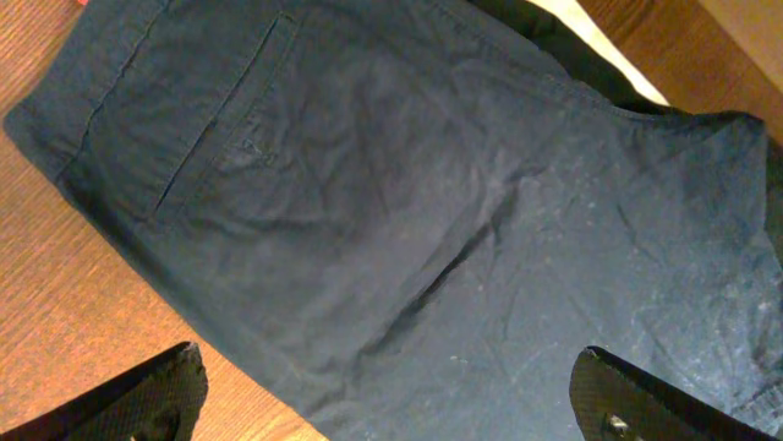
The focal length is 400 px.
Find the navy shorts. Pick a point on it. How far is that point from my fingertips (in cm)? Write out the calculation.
Where the fingertips would meet: pixel (387, 365), depth ~ 9.5 cm
Navy shorts: pixel (404, 221), depth ~ 25.7 cm
Ahead = object depth - fingertip depth = 25.7 - 9.5 = 16.2 cm
Right of the fingertips ~ 1.1 cm
Down from the fingertips ~ -3.3 cm
Total distance = sqrt(ahead**2 + right**2 + down**2) = sqrt(16.2**2 + 1.1**2 + (-3.3)**2) = 16.6 cm
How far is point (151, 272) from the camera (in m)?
0.25
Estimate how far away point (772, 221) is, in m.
0.29
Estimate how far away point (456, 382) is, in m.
0.28
